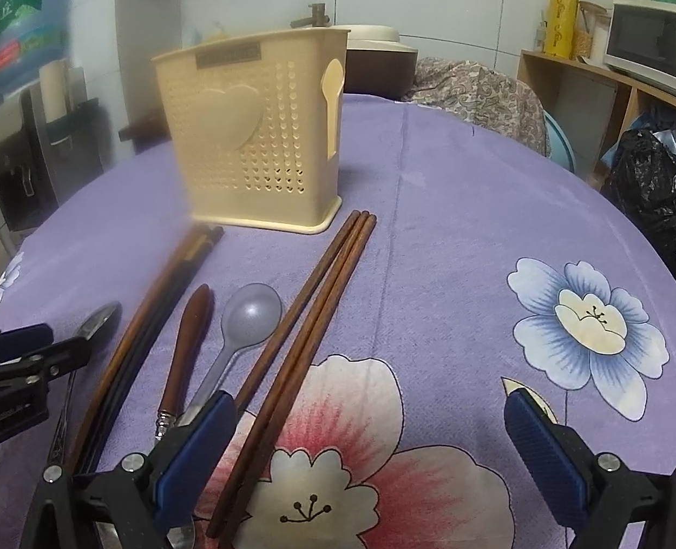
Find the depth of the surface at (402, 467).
Roughly 0.127 m.

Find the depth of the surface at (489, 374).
Roughly 0.160 m.

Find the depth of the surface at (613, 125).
Roughly 0.680 m.

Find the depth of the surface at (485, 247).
Roughly 0.243 m.

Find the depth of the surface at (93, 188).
Roughly 0.388 m.

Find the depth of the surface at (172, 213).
Roughly 0.298 m.

